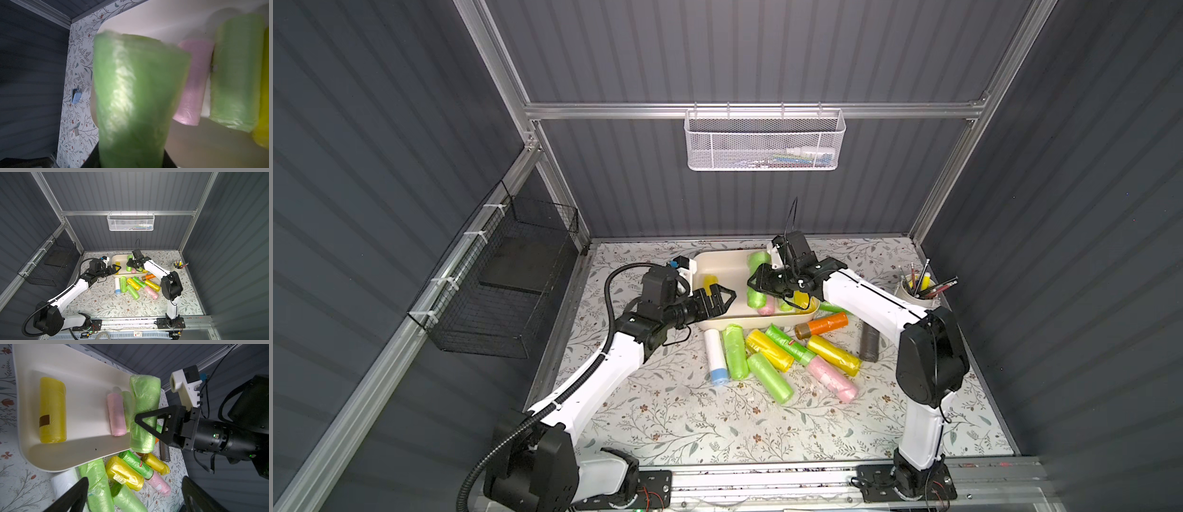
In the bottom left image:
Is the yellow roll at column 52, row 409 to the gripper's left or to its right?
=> Left
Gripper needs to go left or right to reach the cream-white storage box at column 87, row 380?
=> Left
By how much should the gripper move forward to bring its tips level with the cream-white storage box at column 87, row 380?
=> Around 27.9 centimetres
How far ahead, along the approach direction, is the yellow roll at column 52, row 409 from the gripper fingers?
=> Around 12.4 centimetres
